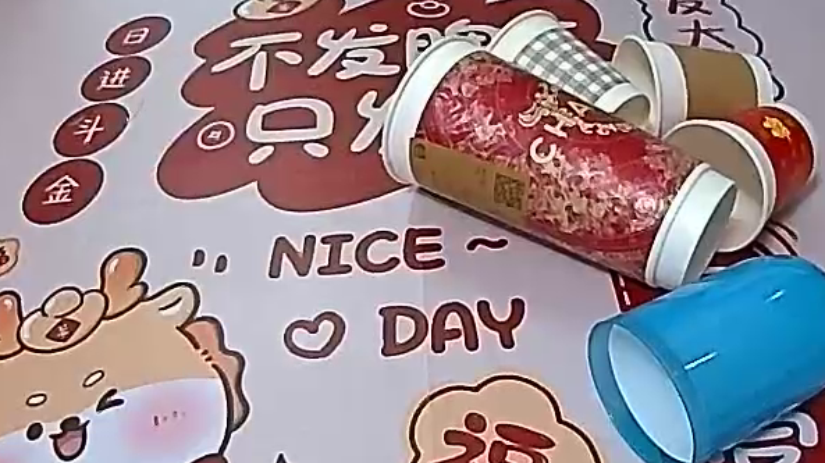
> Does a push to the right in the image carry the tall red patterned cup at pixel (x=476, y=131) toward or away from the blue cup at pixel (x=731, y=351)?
toward
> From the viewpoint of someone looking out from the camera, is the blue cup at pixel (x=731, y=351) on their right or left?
right
